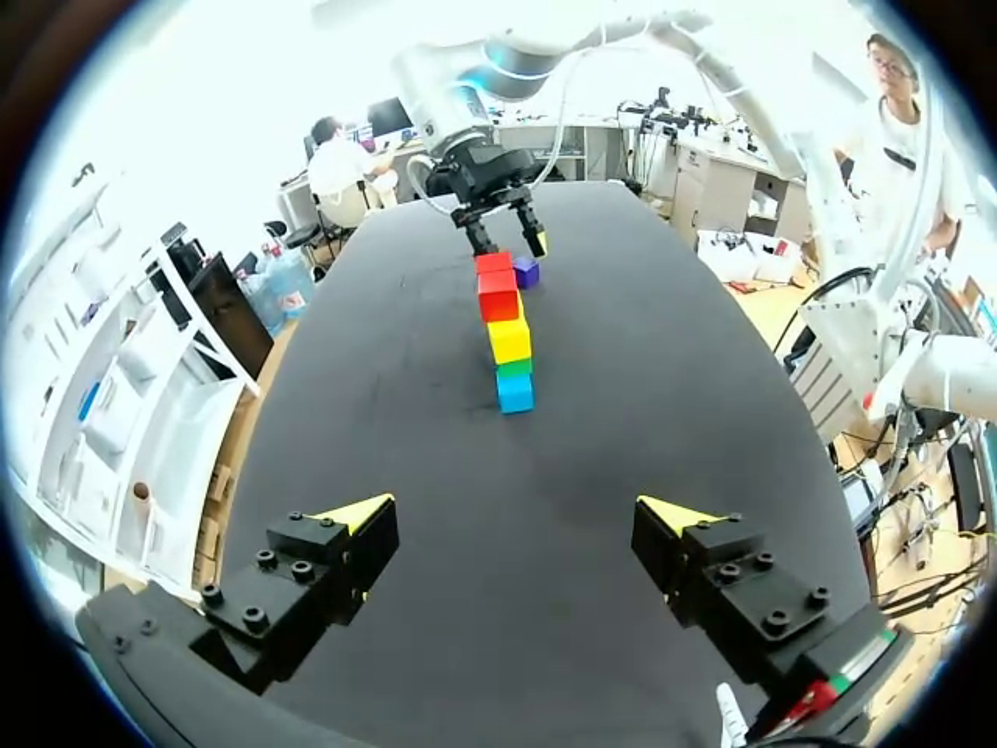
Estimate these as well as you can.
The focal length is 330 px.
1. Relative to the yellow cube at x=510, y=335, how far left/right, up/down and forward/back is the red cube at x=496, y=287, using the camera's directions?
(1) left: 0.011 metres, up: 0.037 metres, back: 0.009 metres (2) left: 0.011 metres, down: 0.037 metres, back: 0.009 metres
1
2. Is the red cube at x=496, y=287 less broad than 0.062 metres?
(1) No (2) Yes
2
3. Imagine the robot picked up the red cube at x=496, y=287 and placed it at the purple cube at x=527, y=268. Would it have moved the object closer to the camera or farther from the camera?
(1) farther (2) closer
1
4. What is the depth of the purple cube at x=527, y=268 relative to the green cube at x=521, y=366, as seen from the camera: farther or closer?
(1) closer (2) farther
2
